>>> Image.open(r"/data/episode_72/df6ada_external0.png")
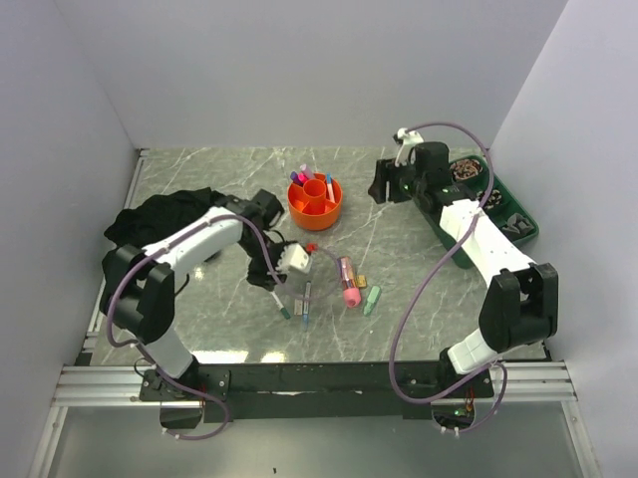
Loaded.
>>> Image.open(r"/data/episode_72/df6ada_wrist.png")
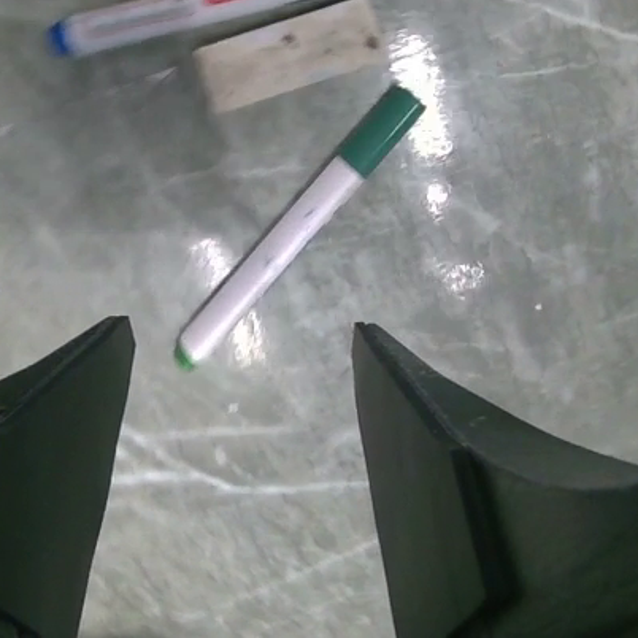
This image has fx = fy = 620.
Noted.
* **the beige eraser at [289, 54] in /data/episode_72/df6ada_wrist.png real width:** 2.0 centimeters
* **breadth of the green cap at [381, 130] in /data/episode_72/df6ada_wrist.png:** 1.4 centimeters
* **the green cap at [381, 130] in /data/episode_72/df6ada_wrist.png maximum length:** 3.0 centimeters
